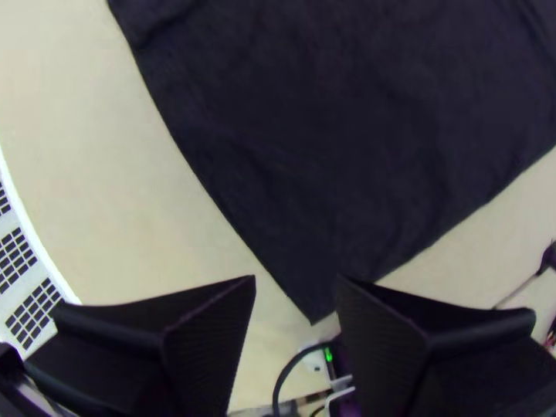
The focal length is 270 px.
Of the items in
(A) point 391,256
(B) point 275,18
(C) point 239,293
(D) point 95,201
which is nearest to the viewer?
(C) point 239,293

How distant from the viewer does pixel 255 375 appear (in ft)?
0.886

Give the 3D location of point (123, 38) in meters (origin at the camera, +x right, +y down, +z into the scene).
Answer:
(-0.116, -0.125, 0.142)

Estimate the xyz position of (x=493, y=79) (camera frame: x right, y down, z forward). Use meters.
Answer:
(0.192, -0.119, 0.161)

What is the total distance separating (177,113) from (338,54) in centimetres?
11.6

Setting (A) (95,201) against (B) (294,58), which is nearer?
(B) (294,58)

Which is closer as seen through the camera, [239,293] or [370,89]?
[239,293]

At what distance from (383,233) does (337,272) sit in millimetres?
51

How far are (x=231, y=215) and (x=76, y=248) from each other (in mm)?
163

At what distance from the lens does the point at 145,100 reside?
0.162 meters

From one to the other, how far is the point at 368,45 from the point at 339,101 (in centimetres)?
4.8

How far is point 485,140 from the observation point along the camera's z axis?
18.2 centimetres

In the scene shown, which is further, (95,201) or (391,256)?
(391,256)

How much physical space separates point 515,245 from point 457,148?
0.179 metres

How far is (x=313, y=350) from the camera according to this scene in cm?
25.1

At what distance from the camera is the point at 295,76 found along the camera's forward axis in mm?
162

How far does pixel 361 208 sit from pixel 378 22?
0.470 feet

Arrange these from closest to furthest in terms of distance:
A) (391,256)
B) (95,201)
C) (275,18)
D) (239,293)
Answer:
(239,293) < (275,18) < (95,201) < (391,256)

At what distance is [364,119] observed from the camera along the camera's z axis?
0.172 meters

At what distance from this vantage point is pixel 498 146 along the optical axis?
0.604 ft

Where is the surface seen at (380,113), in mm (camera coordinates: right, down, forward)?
(72, -68, 170)

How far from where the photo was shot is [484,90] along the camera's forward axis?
0.541 feet

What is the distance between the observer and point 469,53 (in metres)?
0.153
